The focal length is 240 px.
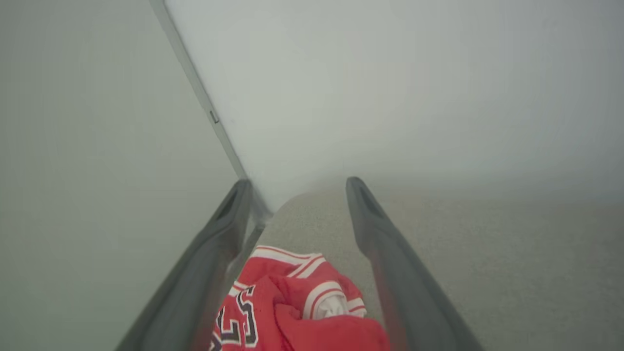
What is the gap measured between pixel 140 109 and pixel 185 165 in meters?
0.149

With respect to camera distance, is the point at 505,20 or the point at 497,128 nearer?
the point at 505,20

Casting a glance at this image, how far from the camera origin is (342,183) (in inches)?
24.61

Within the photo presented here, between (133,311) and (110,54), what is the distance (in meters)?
0.484

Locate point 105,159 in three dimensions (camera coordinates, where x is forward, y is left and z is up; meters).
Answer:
(0.406, 0.356, 0.015)

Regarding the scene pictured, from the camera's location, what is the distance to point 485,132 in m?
0.432

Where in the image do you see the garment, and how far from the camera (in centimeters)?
(302,311), 24.3 centimeters

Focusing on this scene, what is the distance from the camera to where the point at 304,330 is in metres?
0.208

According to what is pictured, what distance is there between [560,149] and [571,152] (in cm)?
1.9

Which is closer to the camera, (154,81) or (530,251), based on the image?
(530,251)

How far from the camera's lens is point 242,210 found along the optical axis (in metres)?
0.089

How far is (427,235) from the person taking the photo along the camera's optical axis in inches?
13.39

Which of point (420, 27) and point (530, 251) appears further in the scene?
point (420, 27)

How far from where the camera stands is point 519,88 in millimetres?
377

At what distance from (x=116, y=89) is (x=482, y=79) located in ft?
2.087

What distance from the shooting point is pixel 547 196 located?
17.97 inches

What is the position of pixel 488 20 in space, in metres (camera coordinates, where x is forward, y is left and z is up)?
(0.344, -0.267, 0.221)

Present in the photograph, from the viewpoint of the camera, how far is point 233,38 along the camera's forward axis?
19.62 inches
